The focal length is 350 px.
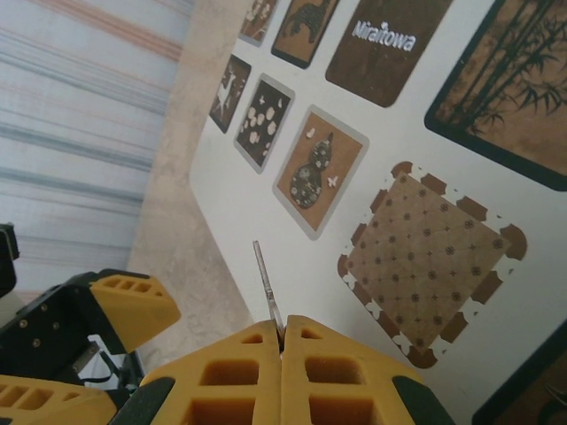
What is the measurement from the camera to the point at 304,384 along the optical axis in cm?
6.2

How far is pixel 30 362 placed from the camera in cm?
20.5

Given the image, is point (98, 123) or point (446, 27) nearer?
point (446, 27)

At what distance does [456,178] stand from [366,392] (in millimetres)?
52

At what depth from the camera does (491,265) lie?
72 millimetres

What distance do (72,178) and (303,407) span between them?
71.1cm

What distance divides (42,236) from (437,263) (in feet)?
2.42

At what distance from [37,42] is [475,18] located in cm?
69.4

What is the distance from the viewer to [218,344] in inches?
3.04

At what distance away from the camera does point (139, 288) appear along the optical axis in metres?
0.24

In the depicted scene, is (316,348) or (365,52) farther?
(365,52)

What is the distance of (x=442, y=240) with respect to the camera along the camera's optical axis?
0.268 feet

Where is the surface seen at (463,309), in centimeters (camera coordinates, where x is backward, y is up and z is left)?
(-7.5, -2.2, -4.0)

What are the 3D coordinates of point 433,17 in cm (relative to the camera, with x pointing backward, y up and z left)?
(-9.4, 5.2, -4.1)

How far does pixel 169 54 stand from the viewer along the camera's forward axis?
671mm

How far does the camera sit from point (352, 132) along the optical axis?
0.369 feet

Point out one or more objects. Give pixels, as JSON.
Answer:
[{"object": "thin metal key", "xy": [264, 282]}]

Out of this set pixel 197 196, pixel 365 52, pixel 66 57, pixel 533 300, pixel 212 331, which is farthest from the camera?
pixel 66 57
